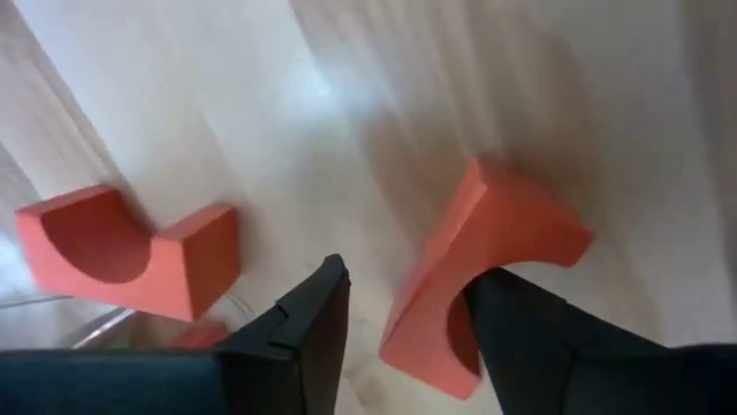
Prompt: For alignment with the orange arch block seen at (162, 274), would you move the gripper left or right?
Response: left

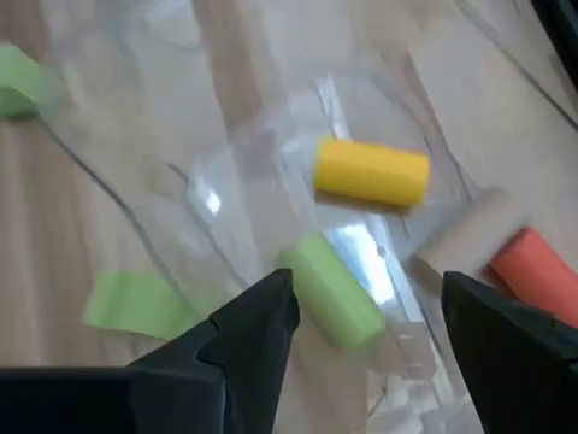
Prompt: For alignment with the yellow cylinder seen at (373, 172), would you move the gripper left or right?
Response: right

